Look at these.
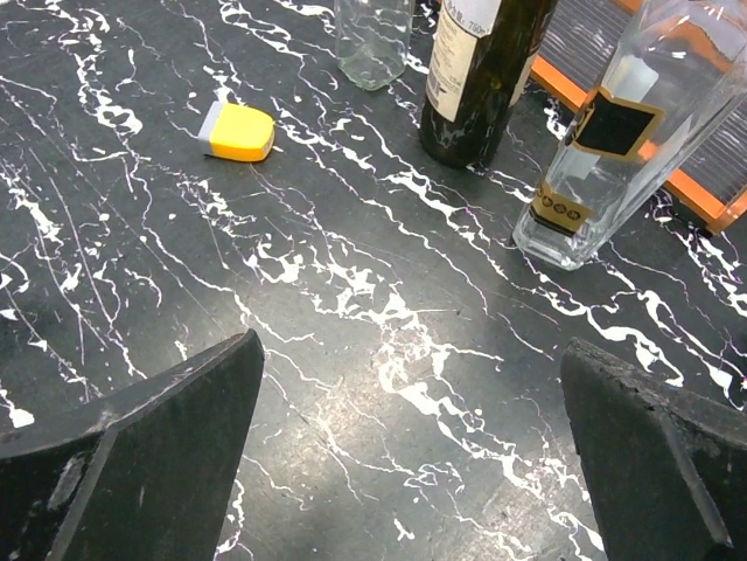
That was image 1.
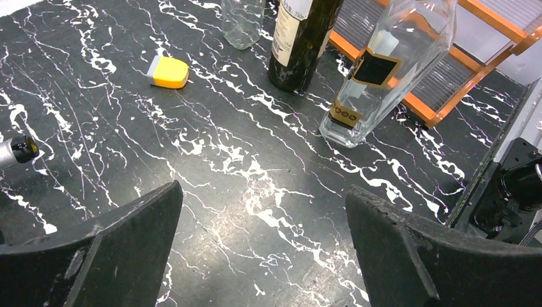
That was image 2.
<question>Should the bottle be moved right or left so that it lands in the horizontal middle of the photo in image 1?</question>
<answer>Left.</answer>
